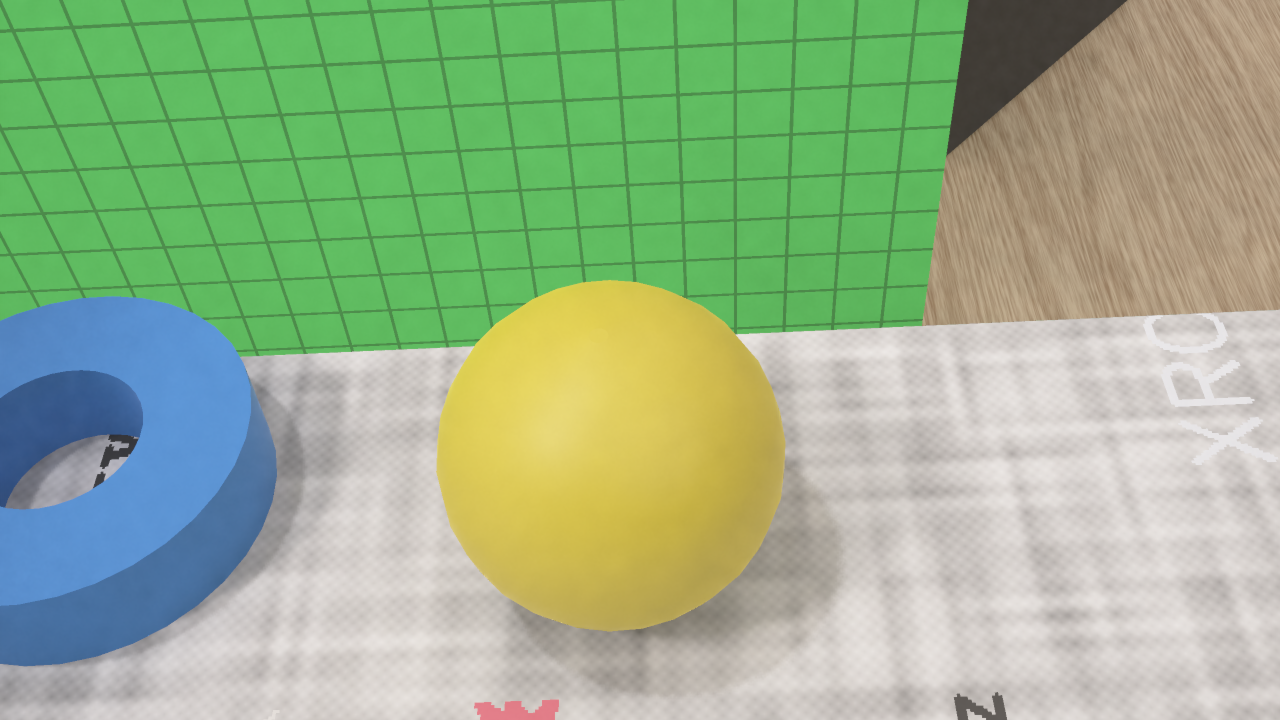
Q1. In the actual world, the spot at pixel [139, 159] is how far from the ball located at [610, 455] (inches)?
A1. 22.2

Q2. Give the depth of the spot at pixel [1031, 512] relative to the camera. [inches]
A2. 9.8

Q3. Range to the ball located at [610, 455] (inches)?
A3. 7.8

